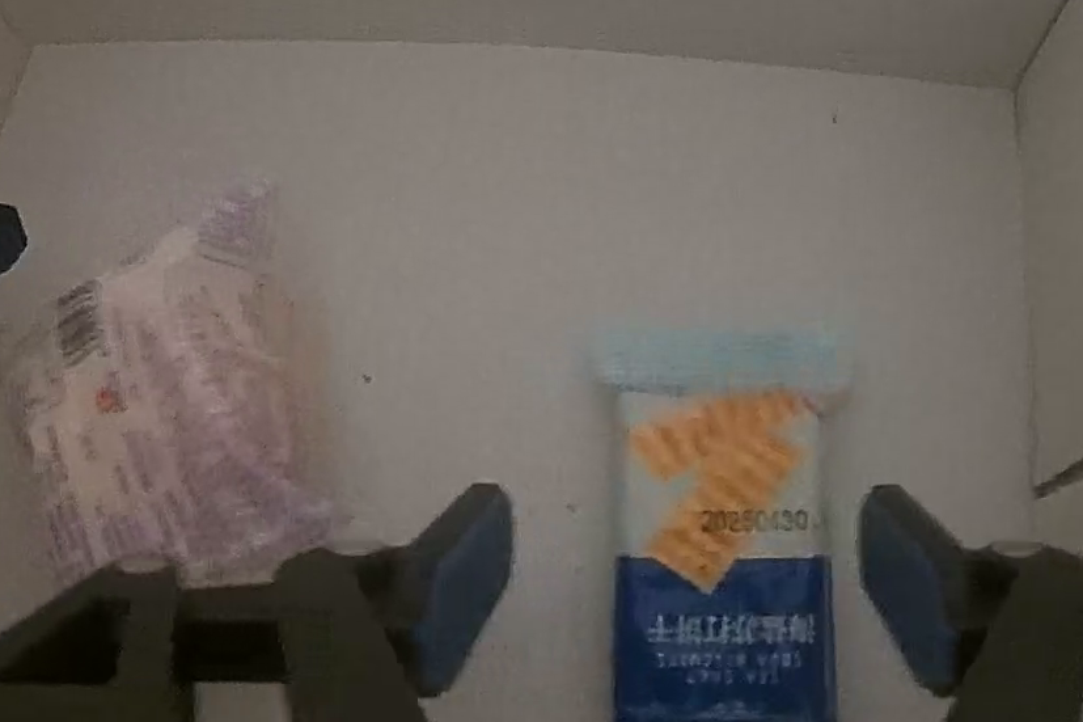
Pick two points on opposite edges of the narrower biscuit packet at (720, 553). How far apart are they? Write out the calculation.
Actual span ≈ 3.8 cm
Opposite edges: (618, 553), (829, 553)
Apparent span = 829 - 618 = 211 px
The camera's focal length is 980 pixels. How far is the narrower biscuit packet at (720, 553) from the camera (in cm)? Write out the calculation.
Distance = focal length * actual span / apparent span = 980 * 3.8 / 211 = 17.6 cm
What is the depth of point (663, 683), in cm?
16.5
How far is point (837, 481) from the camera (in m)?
0.195
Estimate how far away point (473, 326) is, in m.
0.203
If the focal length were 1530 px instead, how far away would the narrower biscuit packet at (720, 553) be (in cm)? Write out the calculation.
Distance = focal length * actual span / apparent span = 1530 * 3.8 / 211 = 27.6 cm
